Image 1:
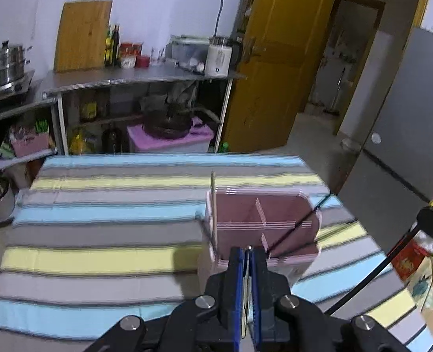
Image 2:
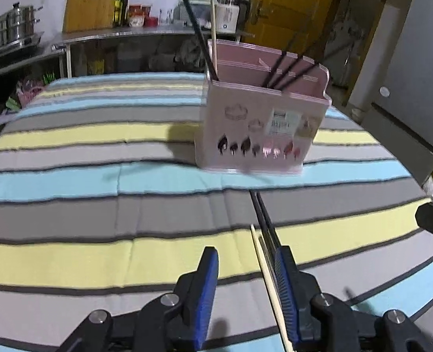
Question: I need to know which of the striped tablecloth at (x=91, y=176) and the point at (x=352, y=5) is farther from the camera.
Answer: the point at (x=352, y=5)

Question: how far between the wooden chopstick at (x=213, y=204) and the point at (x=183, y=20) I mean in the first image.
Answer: around 1604 millimetres

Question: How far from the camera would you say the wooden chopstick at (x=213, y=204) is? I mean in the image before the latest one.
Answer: around 284 millimetres

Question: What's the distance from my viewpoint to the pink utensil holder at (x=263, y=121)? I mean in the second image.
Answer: around 260 millimetres

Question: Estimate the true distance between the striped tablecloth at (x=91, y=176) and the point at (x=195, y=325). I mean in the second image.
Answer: around 238 millimetres

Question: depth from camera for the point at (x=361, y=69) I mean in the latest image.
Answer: around 2484 millimetres

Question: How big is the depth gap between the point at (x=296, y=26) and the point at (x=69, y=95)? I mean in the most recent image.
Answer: around 1167 millimetres

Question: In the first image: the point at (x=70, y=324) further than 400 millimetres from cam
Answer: no

